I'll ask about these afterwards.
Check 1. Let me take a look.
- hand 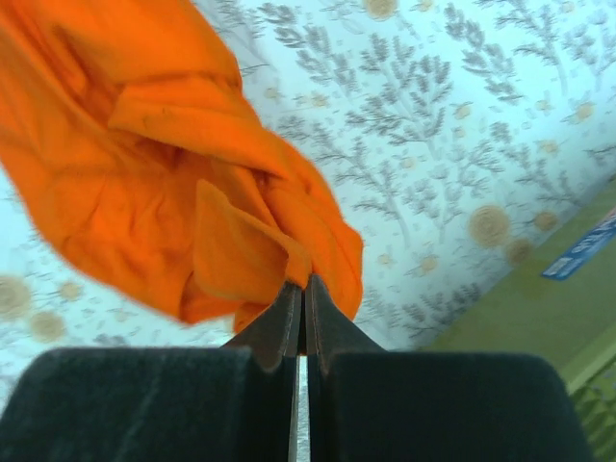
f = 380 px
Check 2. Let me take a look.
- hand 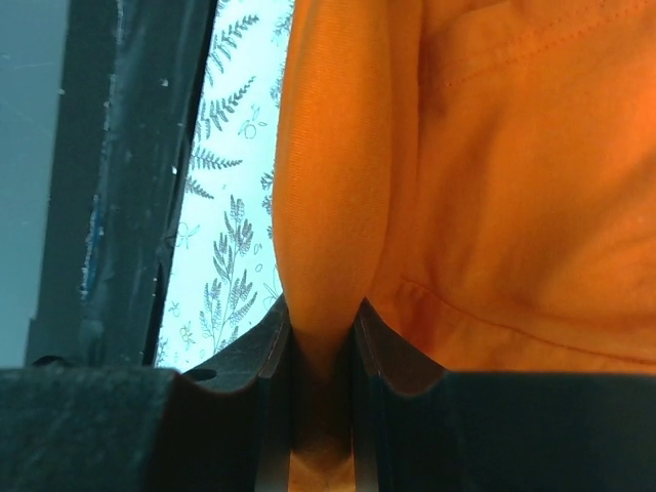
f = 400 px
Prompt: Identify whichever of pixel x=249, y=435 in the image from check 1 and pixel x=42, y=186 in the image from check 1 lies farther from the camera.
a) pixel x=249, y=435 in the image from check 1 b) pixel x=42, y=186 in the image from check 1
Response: b

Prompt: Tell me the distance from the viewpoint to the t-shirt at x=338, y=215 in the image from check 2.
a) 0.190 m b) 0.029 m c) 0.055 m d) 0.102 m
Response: d

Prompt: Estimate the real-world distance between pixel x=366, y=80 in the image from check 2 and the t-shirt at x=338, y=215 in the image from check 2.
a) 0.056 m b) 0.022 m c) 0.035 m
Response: c

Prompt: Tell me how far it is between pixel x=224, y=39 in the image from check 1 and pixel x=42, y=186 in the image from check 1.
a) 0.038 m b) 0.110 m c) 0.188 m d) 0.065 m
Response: c

